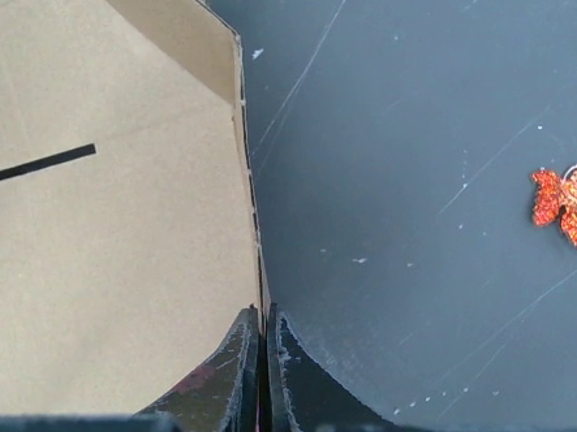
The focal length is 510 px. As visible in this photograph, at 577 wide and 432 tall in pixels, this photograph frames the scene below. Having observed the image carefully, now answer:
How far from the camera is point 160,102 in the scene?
233mm

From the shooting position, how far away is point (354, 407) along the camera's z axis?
80 mm

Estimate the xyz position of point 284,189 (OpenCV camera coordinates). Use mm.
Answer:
(-2, -13, 251)

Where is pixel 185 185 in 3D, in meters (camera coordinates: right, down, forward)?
(-0.047, -0.014, 0.233)

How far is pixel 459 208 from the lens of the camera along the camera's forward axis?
259 millimetres

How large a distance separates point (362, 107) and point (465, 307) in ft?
0.37

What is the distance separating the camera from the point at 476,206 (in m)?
0.26

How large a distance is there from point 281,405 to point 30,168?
0.639 ft

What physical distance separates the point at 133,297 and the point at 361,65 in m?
0.16

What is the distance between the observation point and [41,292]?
22.6 cm

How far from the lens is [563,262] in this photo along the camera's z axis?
0.864 ft

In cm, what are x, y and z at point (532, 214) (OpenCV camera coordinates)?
(12.4, -0.1, 26.3)

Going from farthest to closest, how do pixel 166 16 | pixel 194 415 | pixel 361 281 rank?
pixel 361 281 > pixel 166 16 > pixel 194 415

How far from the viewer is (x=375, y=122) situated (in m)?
0.26

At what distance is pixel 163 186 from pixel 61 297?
0.223 feet

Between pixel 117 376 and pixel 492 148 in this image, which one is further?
pixel 492 148

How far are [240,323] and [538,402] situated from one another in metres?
0.20

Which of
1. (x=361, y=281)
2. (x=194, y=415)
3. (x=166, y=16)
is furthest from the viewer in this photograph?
(x=361, y=281)

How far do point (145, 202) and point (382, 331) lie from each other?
0.427 ft

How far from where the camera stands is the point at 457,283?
0.26 metres

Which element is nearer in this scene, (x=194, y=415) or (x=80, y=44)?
(x=194, y=415)

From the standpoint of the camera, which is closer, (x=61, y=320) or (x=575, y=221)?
(x=61, y=320)

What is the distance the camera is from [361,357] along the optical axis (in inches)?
9.86
